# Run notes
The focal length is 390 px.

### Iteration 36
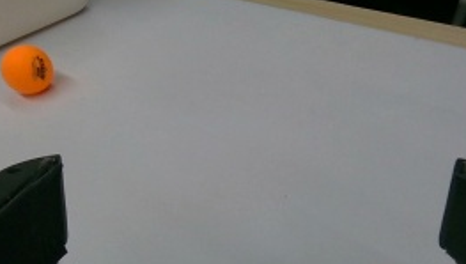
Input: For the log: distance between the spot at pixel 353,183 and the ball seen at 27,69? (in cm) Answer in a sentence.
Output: It comes to 25.8 cm.

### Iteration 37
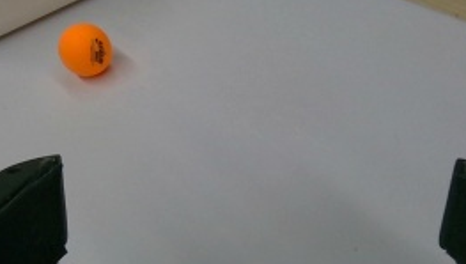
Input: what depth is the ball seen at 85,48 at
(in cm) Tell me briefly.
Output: Approximately 28.1 cm.
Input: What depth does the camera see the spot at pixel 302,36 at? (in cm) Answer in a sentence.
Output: Its depth is about 33.6 cm.
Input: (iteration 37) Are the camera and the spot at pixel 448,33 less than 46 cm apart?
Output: Yes
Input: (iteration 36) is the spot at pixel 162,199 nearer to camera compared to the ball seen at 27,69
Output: Yes

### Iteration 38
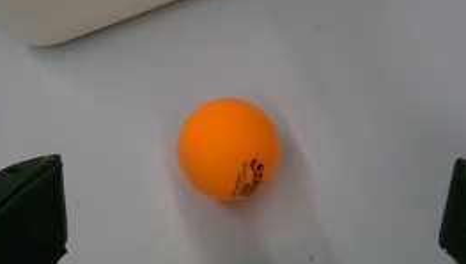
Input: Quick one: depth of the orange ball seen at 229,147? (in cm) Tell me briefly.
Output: 13.8 cm, roughly.
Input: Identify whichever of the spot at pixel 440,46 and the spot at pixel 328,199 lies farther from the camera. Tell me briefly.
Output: Probably the spot at pixel 440,46.
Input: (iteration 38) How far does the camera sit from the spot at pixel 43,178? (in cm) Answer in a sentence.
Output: I'd say 6.7 cm.
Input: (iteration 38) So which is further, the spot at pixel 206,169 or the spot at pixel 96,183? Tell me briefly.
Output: Probably the spot at pixel 96,183.

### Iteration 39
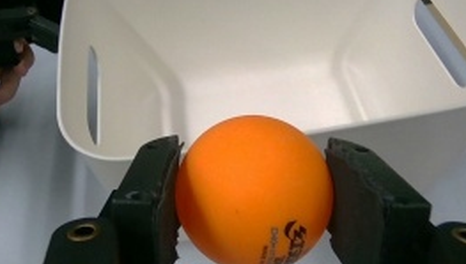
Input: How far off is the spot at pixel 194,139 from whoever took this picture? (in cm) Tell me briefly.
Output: Roughly 35.9 cm.
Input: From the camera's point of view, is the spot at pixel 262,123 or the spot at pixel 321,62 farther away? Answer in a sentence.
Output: The spot at pixel 321,62 is more distant.
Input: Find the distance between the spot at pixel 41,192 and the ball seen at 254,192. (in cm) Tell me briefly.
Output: roughly 31.5 cm
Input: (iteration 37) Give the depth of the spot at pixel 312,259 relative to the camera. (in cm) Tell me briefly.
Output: 20.3 cm.
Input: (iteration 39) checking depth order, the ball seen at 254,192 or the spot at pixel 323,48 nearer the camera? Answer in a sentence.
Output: The ball seen at 254,192 is closer.
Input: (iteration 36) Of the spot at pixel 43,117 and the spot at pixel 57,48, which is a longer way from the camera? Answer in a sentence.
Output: My answer is the spot at pixel 57,48.
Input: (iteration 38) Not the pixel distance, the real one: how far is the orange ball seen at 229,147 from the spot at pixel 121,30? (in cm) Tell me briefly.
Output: 11.5 cm or so.
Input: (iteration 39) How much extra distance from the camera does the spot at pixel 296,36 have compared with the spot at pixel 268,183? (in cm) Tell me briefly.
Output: Roughly 30.3 cm.
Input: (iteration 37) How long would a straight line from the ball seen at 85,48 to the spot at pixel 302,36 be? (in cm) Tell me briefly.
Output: Approximately 17.8 cm.
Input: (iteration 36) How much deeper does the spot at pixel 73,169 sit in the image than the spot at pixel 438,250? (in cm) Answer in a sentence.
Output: That's about 5.2 cm.
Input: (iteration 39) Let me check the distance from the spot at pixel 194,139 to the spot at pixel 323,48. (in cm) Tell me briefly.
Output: approx 15.9 cm
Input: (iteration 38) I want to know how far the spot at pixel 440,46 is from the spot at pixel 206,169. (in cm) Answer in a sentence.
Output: They're about 13.2 cm apart.
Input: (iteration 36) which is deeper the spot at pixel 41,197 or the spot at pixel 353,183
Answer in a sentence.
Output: The spot at pixel 353,183 is more distant.
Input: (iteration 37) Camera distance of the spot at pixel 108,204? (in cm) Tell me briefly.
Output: About 22.7 cm from the camera.
